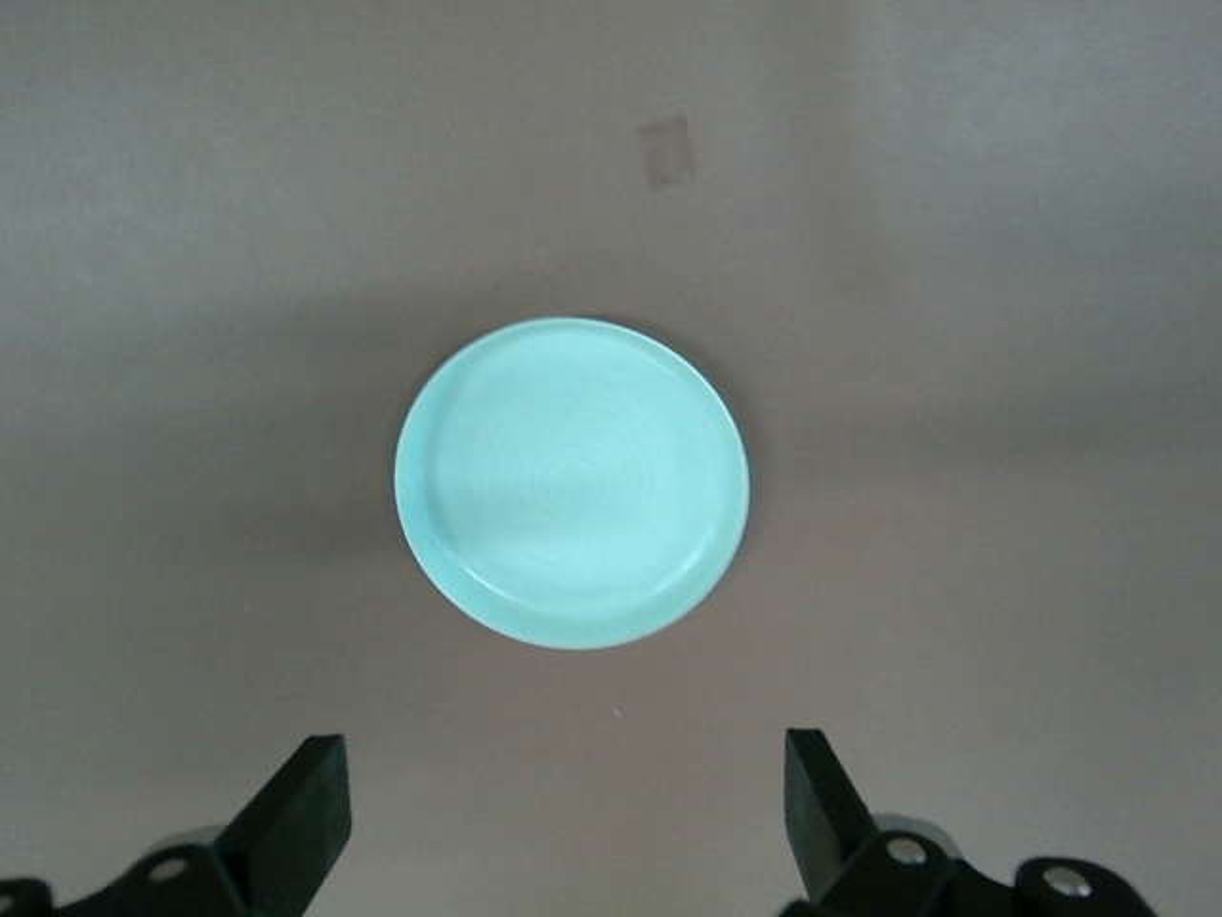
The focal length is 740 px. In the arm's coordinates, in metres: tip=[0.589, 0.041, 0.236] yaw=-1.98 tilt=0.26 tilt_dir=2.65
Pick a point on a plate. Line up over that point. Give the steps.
Plate: at (569, 459)
Going straight down, the gripper lands at: (606, 428)
Error right in the image ≈ -0.021 m
Error up in the image ≈ -0.018 m
Image right, in the arm's axes = (cos(yaw), sin(yaw)) = (cos(-1.98), sin(-1.98)) = (-0.398, -0.917)
Image up, in the arm's axes = (-sin(yaw), cos(yaw)) = (0.917, -0.398)
Move = error right · image right + error up · image up = -0.021 · (-0.398, -0.917) + (-0.018) · (0.917, -0.398) = (-0.008, 0.026) m
New position = tip + move = (0.589, 0.041) + (-0.008, 0.026) = (0.581, 0.067) m
Distance to move = √((-0.008)² + 0.026²) = 0.027 m
Already lined up (within 0.02 m)? 0.027 ≥ 0.02, so no
